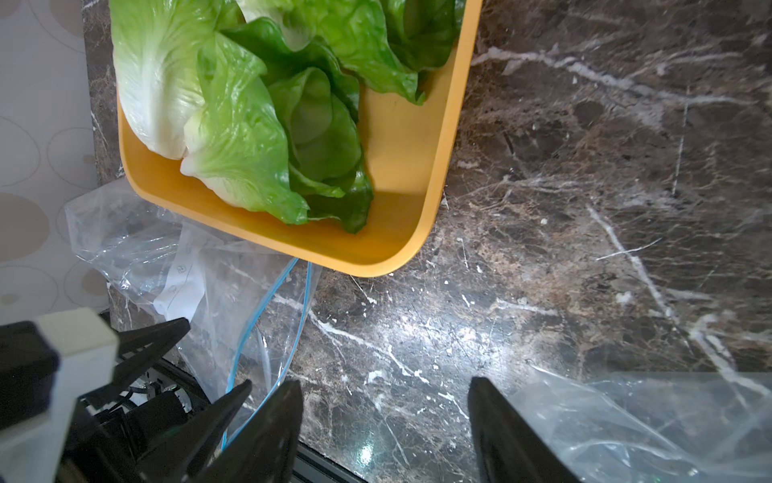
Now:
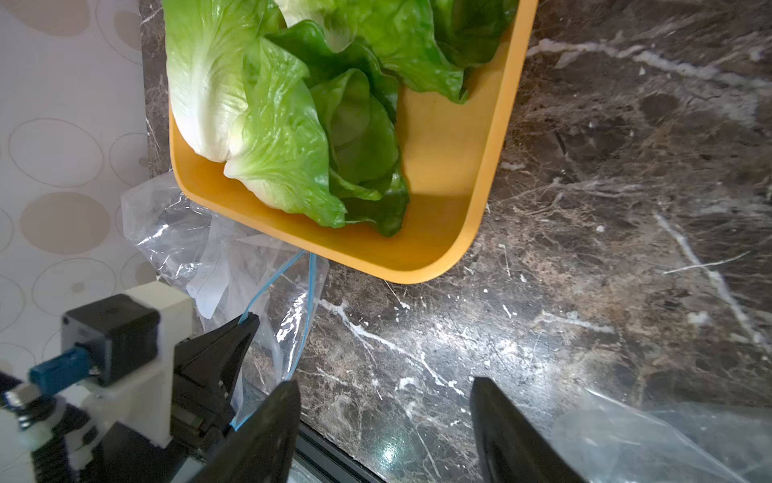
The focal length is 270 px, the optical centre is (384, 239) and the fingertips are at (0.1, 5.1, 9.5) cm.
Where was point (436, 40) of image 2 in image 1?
[390, 43]
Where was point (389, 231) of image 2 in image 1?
[354, 228]
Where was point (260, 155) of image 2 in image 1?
[218, 152]
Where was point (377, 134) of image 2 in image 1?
[339, 132]
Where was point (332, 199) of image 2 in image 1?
[294, 195]
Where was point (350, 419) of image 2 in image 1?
[320, 417]
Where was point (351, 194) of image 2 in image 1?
[313, 191]
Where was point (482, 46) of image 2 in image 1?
[435, 51]
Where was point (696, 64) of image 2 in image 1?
[616, 76]
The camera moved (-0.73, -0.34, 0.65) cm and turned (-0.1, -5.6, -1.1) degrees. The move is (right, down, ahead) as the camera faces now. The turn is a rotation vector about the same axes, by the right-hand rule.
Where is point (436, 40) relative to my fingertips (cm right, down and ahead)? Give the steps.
In image 1: (390, 43)
Lens distortion: small
Corrected for the turn = (390, 43) rotated by (0.1, 5.6, 1.1) degrees = (420, 41)
Shift in x = 420 − 436 = -16 px
Pixels from centre = 420 − 384 = 36 px
Depth = (focal length × move right − pixels from centre × move ahead) / shift = (270 × (-0.73) − 36 × 0.65) / (-16) = (-197.1 − 23.4) / (-16) = -220.5 / (-16) = 13.8 cm
Right of the camera ≈ 2.7 cm
Down from the camera ≈ -9.5 cm
From the fingertips = (right, down, depth) − fingertips = (2.7, -9.5, 13.8) − (0.1, 5.1, 9.5) = (2.6, -14.6, 4.3) cm
Between the fingers? no
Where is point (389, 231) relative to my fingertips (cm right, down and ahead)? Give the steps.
In image 1: (354, 228)
Lens distortion: small
Corrected for the turn = (354, 228) rotated by (0.1, 5.6, 1.1) degrees = (381, 227)
Shift in x = 381 − 389 = -8 px, too small to triangulate
Estimated depth ≈ 22.7 cm
Right of the camera = (x − centre x) × depth / focal length = (389 − 384) × 22.7 / 270 = 0.4 cm
Down from the camera = (y − centre y) × depth / focal length = (231 − 239) × 22.7 / 270 = -0.7 cm
From the fingertips = (right, down, depth) − fingertips = (0.4, -0.7, 22.7) − (0.1, 5.1, 9.5) = (0.3, -5.8, 13.2) cm
Between the fingers? no
